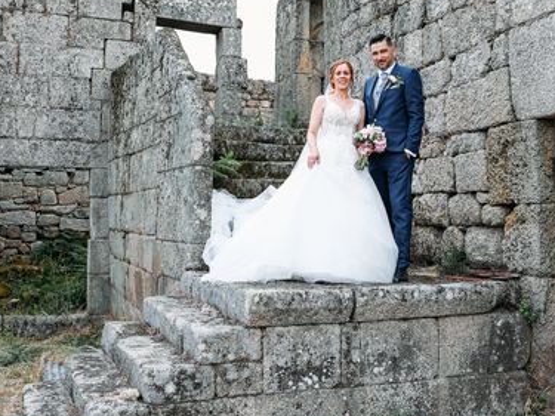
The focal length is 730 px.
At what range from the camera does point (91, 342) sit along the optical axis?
743 cm

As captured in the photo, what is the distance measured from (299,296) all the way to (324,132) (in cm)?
145

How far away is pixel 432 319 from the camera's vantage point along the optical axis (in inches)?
170

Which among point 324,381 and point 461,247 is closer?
point 324,381

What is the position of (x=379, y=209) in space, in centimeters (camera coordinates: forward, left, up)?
(486, -68, -1)

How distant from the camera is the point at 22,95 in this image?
26.2ft

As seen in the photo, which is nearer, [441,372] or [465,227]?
[441,372]

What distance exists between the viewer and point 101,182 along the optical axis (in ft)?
27.3

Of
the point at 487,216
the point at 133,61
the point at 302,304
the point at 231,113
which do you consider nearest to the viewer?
the point at 302,304

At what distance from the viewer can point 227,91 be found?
10.3m

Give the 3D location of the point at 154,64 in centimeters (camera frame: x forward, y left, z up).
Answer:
(642, 109, 128)

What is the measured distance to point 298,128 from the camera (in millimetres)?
7763

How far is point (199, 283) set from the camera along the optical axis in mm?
4920

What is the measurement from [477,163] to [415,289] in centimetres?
122

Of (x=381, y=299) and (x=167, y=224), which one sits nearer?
(x=381, y=299)

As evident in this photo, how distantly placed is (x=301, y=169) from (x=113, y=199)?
365 cm

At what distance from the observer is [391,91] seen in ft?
16.4

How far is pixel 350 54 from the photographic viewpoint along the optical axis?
658cm

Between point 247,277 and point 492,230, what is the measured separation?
5.61 feet

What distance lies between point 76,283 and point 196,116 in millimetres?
4438

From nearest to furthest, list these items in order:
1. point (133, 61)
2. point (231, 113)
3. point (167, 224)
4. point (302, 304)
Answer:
point (302, 304)
point (167, 224)
point (133, 61)
point (231, 113)

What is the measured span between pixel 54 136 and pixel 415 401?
17.8 ft

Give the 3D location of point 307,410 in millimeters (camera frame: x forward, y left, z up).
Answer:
(4011, -161, -1095)
